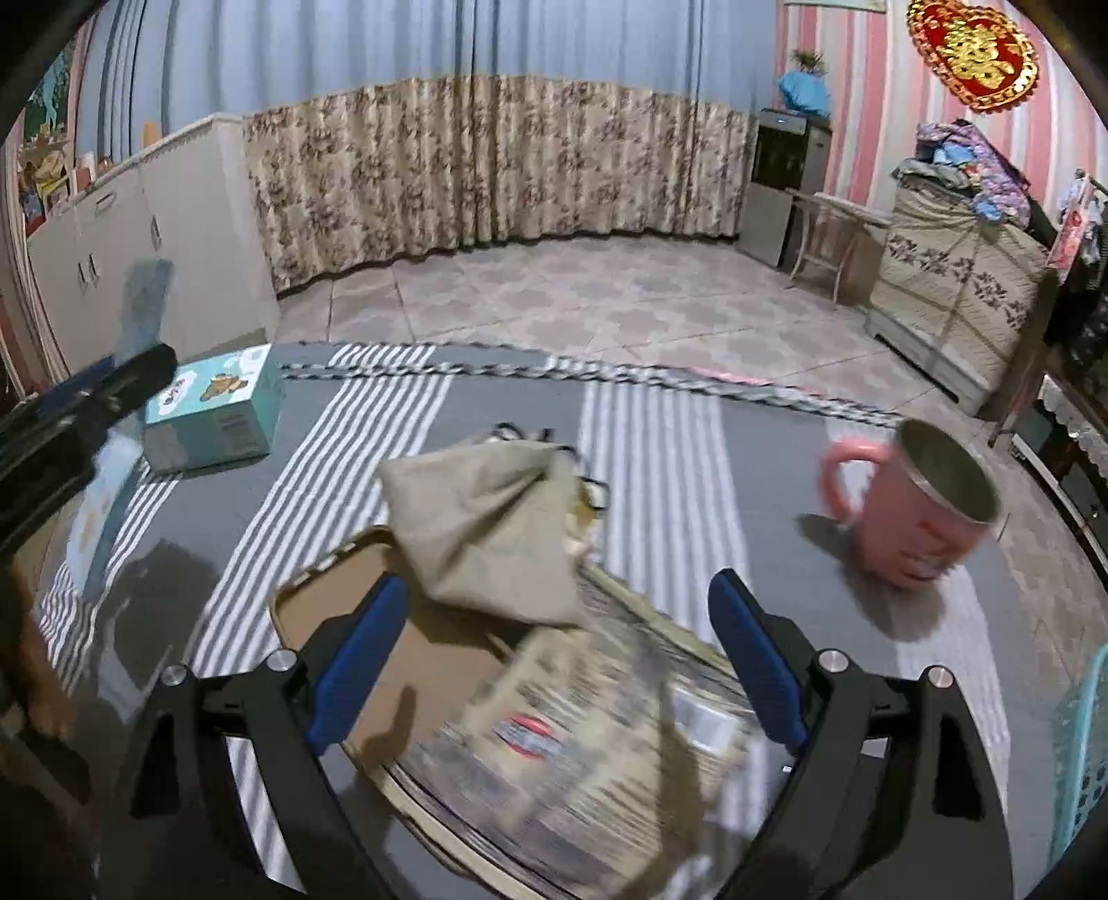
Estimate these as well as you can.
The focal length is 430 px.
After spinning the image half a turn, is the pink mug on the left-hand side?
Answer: yes
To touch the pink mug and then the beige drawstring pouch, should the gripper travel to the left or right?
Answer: left
